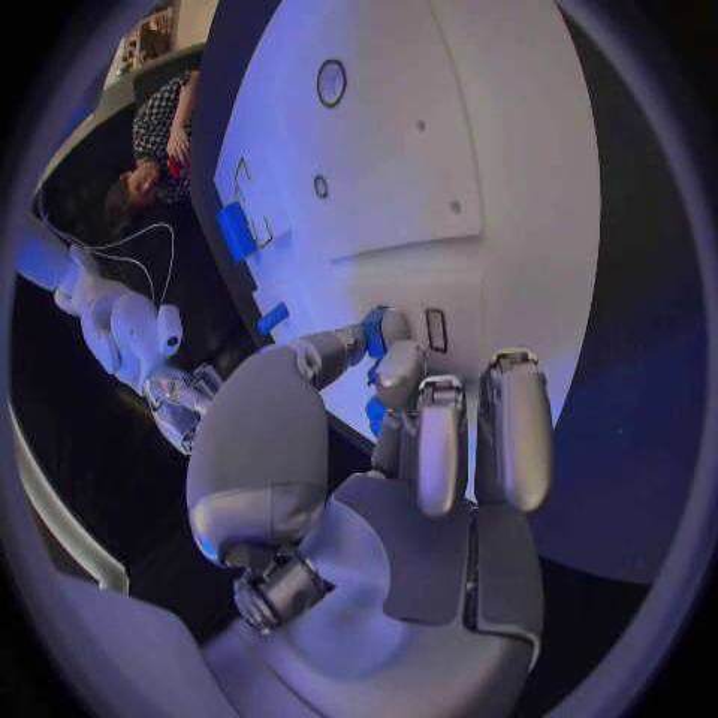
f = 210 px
depth from camera for the point at (292, 304)
Use cm.
23.1

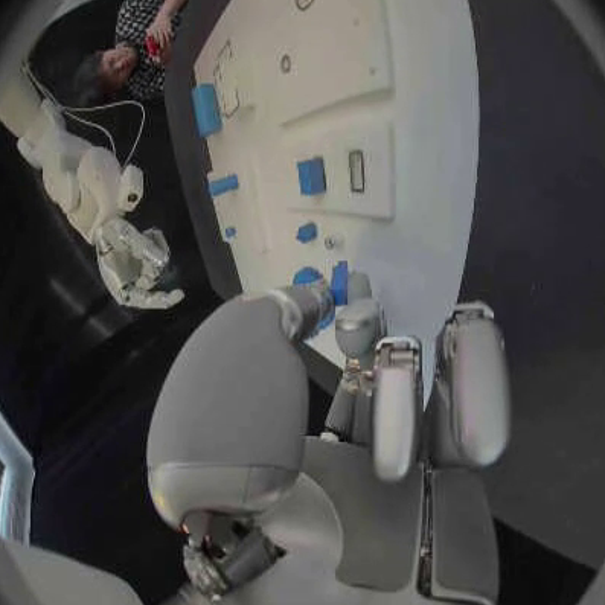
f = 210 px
depth from camera for the point at (395, 252)
Use cm.
14.1

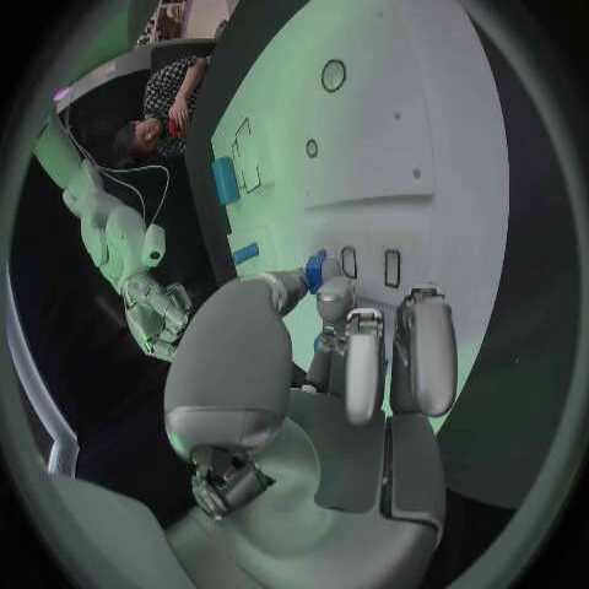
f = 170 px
depth from camera for the point at (223, 141)
Use cm.
22.5

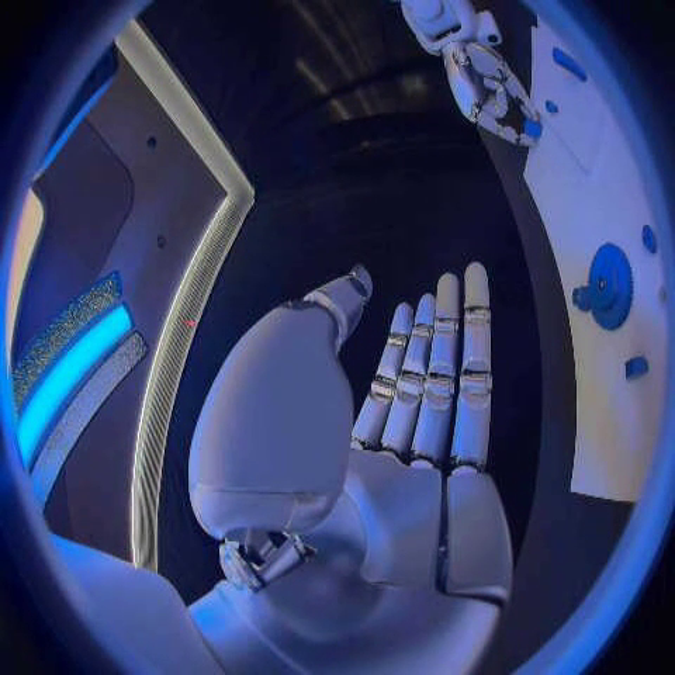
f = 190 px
depth from camera for the point at (168, 325)
Use cm.
110.9

